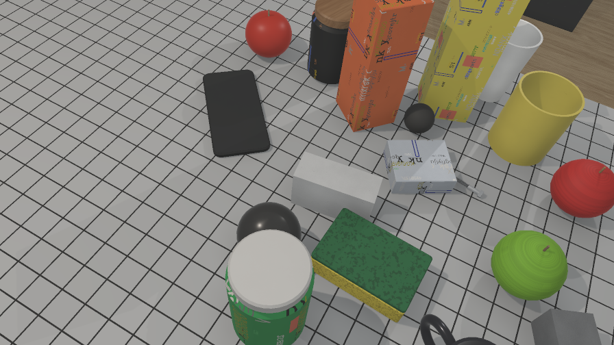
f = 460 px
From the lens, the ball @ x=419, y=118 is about 25in away.
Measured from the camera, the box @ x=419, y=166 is 23in away.
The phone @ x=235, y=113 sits 25in from the camera.
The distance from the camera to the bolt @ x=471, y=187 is 24in.
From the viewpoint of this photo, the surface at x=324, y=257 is 19in away.
